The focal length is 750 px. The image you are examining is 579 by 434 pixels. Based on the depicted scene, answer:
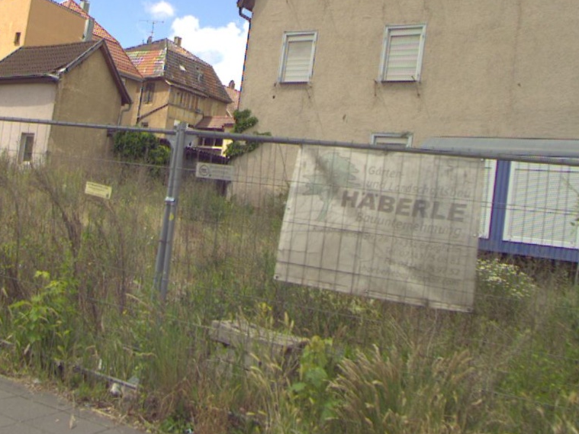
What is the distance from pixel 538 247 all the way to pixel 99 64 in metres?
15.5

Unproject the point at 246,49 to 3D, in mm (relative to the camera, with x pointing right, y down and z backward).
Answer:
(-1432, -5225, -24413)

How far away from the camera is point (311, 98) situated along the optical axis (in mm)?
23004

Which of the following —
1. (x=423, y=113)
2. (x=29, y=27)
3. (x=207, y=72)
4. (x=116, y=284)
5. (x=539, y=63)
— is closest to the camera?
(x=116, y=284)

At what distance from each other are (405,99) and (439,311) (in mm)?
17333

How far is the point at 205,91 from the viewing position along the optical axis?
6937 centimetres

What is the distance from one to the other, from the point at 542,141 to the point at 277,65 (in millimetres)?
8144

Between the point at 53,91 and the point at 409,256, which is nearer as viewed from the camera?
the point at 409,256

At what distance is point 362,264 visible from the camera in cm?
474

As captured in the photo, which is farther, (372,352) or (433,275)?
(372,352)

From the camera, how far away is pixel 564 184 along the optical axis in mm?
16211

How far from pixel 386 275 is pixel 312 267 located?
1.47 feet

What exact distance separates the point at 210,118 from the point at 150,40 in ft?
38.6

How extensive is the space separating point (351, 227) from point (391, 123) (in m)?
17.2

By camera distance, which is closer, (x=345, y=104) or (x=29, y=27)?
(x=345, y=104)

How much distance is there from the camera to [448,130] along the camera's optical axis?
68.1 ft

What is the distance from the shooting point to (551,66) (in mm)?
19634

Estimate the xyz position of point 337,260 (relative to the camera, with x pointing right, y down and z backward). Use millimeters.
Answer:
(280, 256, -4759)

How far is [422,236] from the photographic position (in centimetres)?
470

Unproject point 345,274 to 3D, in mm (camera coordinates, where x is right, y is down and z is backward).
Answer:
(321, 335, -4739)

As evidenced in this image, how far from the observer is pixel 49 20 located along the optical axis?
45739 mm

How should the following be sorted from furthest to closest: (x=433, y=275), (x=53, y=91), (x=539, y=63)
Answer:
(x=53, y=91) > (x=539, y=63) > (x=433, y=275)

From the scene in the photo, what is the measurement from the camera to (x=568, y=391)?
21.5 ft
